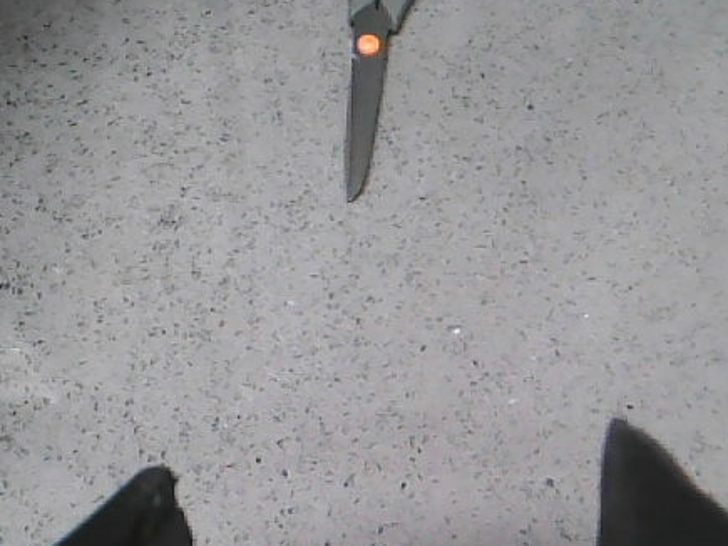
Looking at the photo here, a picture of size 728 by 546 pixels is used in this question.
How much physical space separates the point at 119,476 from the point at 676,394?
20.4 cm

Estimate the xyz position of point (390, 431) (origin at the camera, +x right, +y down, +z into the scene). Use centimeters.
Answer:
(1.0, 5.7, 29.4)

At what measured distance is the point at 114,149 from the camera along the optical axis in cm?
34.1

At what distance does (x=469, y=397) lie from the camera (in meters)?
0.302

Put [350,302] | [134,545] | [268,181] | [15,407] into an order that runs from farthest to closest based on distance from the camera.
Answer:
1. [268,181]
2. [350,302]
3. [15,407]
4. [134,545]

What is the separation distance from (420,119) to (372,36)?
0.046 meters

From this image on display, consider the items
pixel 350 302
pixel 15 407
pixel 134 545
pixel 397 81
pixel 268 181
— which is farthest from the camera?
pixel 397 81

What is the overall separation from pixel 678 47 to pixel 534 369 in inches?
7.48

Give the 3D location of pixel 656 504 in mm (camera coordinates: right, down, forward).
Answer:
(34, 27, 95)

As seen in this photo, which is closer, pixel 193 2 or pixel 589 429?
pixel 589 429

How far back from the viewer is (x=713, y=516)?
0.300 feet

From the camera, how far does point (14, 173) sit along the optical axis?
1.089ft

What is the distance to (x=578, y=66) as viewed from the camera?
387mm

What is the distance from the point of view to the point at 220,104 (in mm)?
357

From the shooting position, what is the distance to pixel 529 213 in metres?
0.344

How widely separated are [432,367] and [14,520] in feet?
0.494

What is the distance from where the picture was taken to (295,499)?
0.918ft

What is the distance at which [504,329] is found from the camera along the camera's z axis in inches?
12.49

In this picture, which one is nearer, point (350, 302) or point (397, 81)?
point (350, 302)

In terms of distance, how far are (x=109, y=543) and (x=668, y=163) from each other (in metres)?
0.327

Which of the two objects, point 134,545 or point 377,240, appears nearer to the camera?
point 134,545

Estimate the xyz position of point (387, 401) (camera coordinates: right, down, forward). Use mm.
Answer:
(9, 47, 299)

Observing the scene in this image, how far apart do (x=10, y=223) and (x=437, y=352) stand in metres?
0.170
